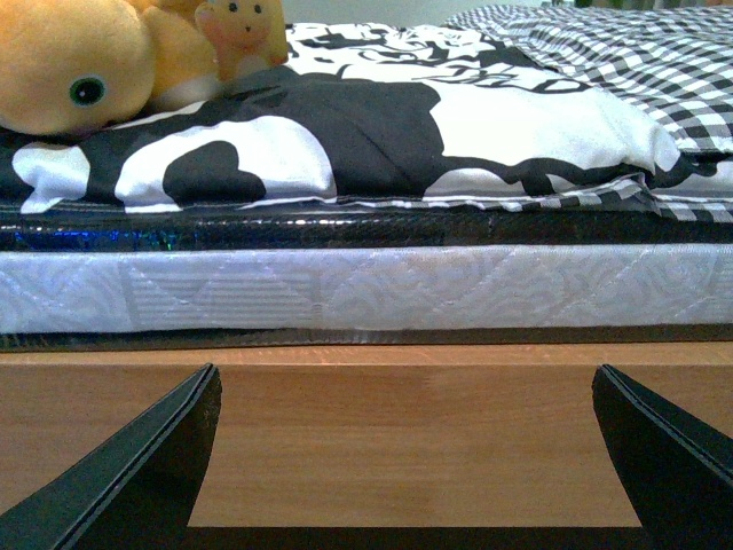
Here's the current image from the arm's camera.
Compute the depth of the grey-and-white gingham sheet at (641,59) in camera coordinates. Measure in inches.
Approx. 19.0 inches

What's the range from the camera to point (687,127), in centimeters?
Approx. 29.4 centimeters

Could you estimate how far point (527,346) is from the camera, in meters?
Approx. 0.261 meters

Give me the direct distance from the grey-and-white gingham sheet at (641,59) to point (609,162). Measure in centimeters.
Approx. 33.4 centimeters

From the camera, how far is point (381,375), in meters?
Approx. 0.253 meters

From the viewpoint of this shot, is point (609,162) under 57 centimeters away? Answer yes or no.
Yes

